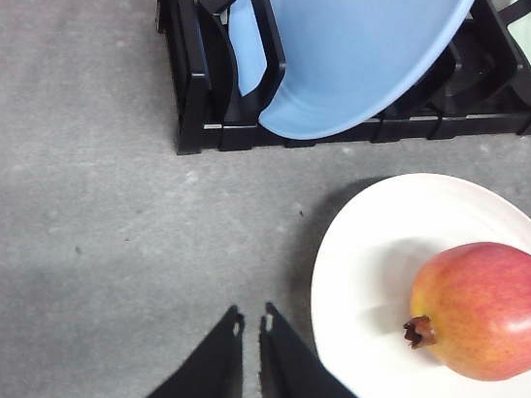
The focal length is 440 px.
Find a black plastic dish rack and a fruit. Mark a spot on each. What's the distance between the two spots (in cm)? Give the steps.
Black plastic dish rack: at (480, 89), depth ≈ 34.1 cm
Fruit: at (480, 300), depth ≈ 22.9 cm
Offset across the image ≈ 15.1 cm
Depth offset = 34.1 − 22.9 = 11.2 cm
Distance = √(offset across the image² + depth offset²) = √(15.1² + 11.2²) = 18.8 cm
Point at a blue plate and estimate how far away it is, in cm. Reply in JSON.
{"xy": [361, 41], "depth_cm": 26.5}
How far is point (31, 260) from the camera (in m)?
0.26
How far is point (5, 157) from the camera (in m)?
0.28
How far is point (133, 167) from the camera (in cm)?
29.4
